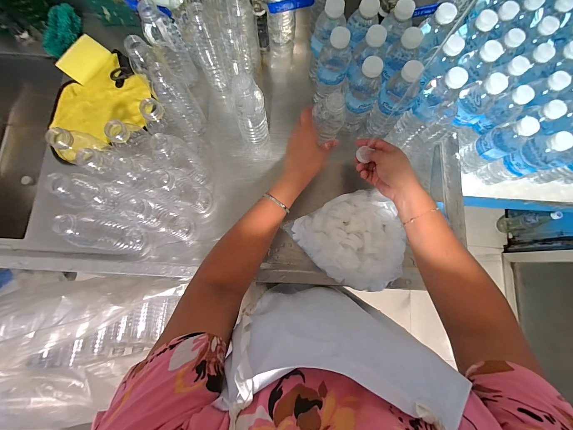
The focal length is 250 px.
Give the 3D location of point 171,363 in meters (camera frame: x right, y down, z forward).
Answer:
(-0.102, 0.131, 0.222)

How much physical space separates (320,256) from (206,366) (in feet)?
0.90

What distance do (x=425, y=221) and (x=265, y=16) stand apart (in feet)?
1.68

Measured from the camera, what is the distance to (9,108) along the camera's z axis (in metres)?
0.92

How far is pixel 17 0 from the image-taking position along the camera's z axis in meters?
0.54

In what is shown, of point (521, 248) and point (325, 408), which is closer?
point (325, 408)

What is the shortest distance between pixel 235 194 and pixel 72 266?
1.171 feet

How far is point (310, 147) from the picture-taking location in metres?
0.42

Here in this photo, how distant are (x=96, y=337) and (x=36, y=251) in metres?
0.31

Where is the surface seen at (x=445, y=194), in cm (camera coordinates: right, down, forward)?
(33.7, -4.3, 53.4)

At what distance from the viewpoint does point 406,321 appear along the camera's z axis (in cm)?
115.6

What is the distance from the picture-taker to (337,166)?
1.892ft

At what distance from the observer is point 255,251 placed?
0.38 meters

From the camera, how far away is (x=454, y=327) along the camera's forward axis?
1.118 feet

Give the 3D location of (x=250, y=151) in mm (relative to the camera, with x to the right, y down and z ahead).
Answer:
(-78, -138, 548)

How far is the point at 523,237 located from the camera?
1315mm

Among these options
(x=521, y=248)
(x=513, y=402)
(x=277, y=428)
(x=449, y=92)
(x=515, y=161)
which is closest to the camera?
(x=277, y=428)

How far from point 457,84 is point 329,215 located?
289mm

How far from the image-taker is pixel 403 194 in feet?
1.31

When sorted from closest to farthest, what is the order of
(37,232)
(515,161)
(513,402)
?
1. (513,402)
2. (515,161)
3. (37,232)

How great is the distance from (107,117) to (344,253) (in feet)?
1.93

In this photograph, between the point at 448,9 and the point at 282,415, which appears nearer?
the point at 282,415
